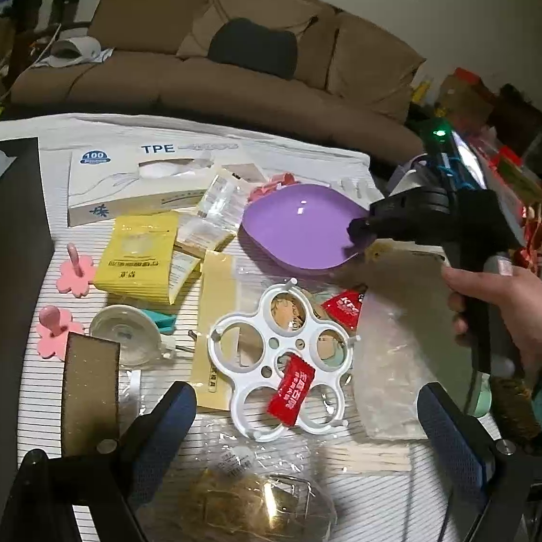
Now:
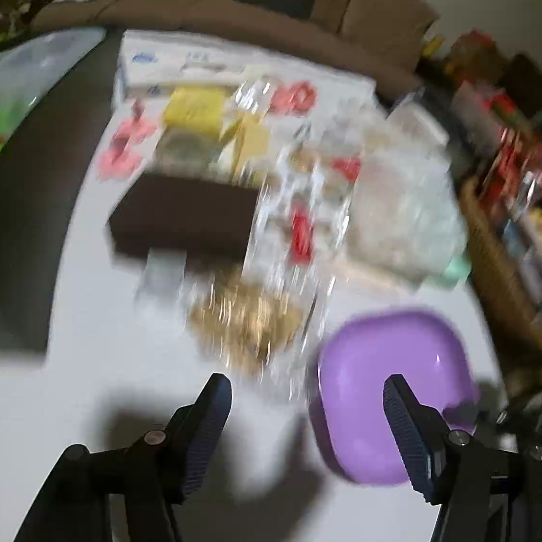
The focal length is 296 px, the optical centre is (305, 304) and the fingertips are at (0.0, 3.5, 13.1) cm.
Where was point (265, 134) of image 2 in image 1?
[232, 280]
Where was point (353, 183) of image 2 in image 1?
[355, 330]
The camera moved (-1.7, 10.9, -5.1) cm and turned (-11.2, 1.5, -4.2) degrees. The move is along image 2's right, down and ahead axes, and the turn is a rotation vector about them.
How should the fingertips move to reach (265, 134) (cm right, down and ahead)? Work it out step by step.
Match in image 1: (232, 280)
Lens distortion: too large to triangulate
Depth ≈ 24.5 cm
Right of the camera ≈ -3.8 cm
Down from the camera ≈ -16.0 cm
From the fingertips = (right, down, depth) − fingertips = (-3.8, -16.0, 24.5) − (0.0, 3.5, 13.1) = (-3.8, -19.5, 11.4) cm
If I closed now, would that point be between the fingertips? no
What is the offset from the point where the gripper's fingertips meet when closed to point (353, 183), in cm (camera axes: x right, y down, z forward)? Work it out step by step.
Match in image 1: (355, 330)
Lens distortion: too large to triangulate
Depth ≈ 29.9 cm
Right of the camera ≈ 5.2 cm
Down from the camera ≈ -13.0 cm
From the fingertips = (right, down, depth) − fingertips = (5.2, -13.0, 29.9) − (0.0, 3.5, 13.1) = (5.2, -16.5, 16.8) cm
If I closed now, would that point be between the fingertips? no
